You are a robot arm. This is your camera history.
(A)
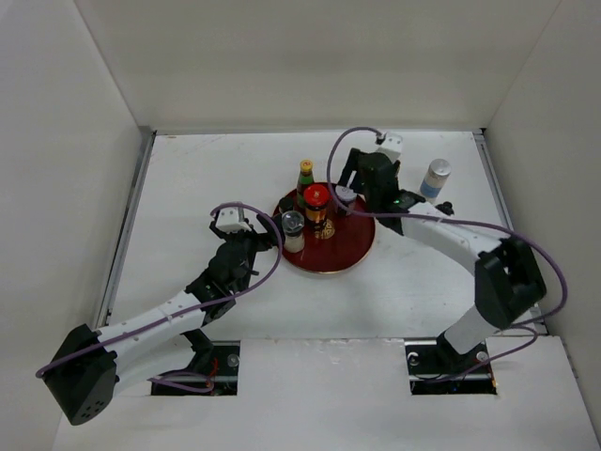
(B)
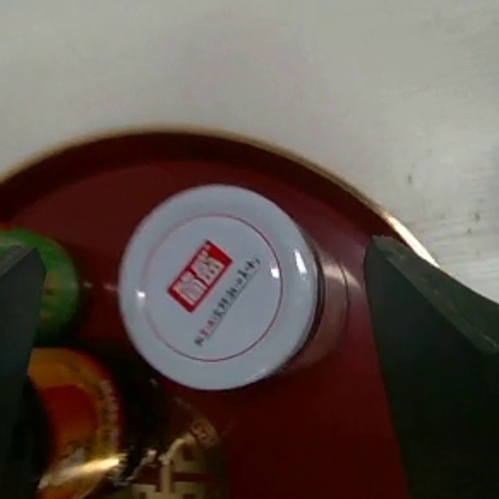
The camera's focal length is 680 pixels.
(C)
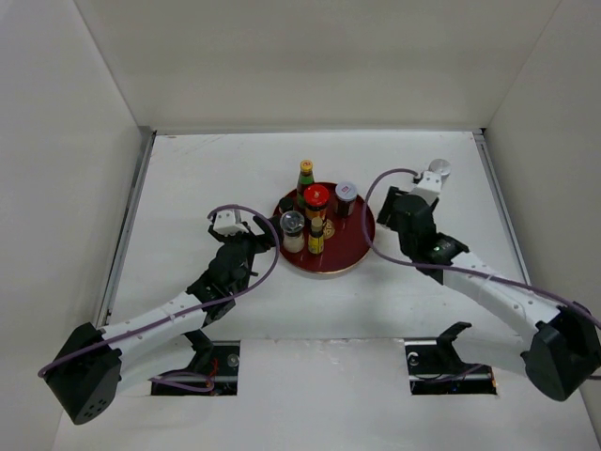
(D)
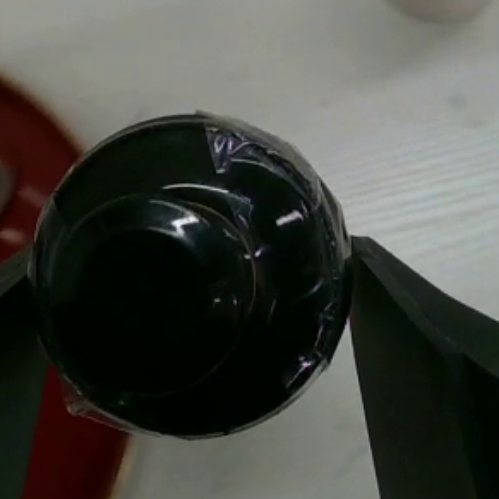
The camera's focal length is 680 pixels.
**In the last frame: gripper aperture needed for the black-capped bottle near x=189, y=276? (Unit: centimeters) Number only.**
5.6

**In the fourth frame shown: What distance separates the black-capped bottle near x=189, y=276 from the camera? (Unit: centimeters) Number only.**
10.7

